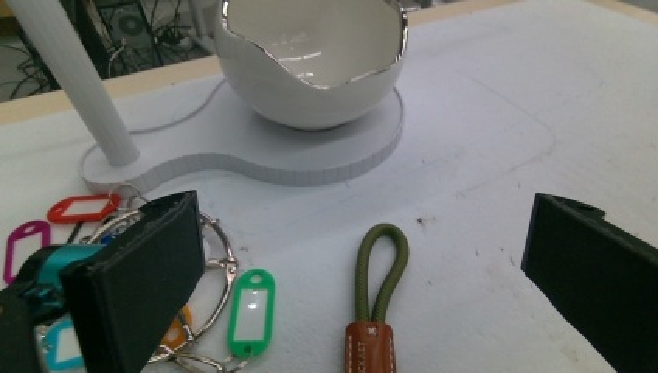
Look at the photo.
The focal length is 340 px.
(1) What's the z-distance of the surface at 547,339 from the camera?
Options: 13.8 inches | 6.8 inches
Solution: 6.8 inches
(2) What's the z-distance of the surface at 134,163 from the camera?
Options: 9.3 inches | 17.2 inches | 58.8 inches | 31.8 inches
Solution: 9.3 inches
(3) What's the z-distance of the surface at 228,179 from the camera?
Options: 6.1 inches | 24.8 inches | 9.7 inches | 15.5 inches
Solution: 9.7 inches
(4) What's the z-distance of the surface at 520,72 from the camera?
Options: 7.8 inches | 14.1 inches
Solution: 14.1 inches
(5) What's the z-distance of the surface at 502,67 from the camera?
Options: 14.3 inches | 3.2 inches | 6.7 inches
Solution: 14.3 inches
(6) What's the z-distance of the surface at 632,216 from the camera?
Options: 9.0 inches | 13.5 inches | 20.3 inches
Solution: 9.0 inches
